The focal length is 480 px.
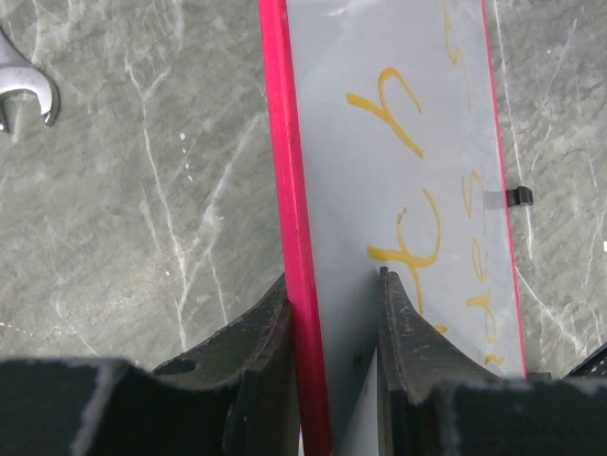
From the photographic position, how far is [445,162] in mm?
225

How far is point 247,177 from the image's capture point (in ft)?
1.145

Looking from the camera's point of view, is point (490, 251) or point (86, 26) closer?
point (490, 251)

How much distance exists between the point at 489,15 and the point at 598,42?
0.376 feet

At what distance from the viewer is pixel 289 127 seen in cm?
11.1

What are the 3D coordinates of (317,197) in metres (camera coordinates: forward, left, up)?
(0.118, -0.004, 0.007)

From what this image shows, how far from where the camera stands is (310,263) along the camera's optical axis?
111 millimetres

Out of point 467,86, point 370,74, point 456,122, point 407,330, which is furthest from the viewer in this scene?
point 467,86

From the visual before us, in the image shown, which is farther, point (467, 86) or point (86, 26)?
point (86, 26)

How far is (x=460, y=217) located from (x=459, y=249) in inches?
0.75

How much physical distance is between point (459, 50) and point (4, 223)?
0.304 m

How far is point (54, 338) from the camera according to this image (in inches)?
12.80

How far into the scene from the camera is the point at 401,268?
0.527 feet

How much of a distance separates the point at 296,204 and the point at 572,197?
14.60 inches

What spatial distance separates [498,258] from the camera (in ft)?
1.030

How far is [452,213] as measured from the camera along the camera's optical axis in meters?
0.224

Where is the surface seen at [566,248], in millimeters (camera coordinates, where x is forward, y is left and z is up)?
(389, -230, -18)

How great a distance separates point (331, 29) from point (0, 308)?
0.952 ft

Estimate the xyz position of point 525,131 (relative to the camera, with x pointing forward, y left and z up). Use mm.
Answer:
(387, -191, 83)

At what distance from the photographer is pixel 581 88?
1.309 feet

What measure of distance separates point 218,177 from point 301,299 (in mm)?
249

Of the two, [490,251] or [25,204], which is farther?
[25,204]

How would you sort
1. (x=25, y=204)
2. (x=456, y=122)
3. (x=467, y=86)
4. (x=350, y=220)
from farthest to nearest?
(x=25, y=204) > (x=467, y=86) > (x=456, y=122) > (x=350, y=220)
